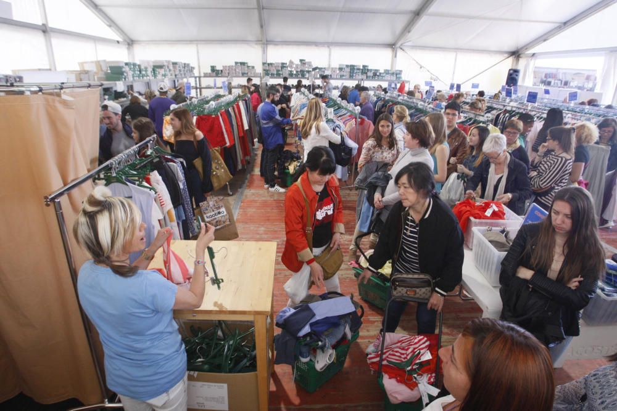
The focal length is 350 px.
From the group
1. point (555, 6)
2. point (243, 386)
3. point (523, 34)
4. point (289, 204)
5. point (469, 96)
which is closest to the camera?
point (243, 386)

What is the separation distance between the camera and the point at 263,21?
13.6m

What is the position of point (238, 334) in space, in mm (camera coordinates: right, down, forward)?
(-502, 924, 2484)

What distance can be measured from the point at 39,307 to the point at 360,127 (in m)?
5.06

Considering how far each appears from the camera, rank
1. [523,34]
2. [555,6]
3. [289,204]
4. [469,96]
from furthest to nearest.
[523,34] > [555,6] > [469,96] > [289,204]

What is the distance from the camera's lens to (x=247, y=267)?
225cm

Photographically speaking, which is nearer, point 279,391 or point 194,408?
point 194,408

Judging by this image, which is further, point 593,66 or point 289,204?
point 593,66

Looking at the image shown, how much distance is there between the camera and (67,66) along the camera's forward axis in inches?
449

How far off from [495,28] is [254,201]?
1330 centimetres

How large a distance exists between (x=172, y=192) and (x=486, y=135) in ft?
11.1

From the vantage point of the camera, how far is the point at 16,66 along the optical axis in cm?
895

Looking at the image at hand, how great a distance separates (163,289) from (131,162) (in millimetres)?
1653

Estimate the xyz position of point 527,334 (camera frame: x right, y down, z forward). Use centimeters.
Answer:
(70, 41, 111)

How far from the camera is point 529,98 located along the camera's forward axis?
670 cm

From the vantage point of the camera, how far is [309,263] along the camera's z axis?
260cm

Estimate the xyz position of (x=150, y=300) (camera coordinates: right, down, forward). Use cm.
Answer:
(-66, 40, 145)

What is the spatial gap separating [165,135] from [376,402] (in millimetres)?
4450

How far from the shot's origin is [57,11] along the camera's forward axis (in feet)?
35.1

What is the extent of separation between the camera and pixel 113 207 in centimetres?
142

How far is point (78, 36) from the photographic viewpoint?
37.5 ft

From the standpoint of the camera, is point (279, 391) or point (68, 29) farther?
point (68, 29)

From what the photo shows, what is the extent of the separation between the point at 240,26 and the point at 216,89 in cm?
270
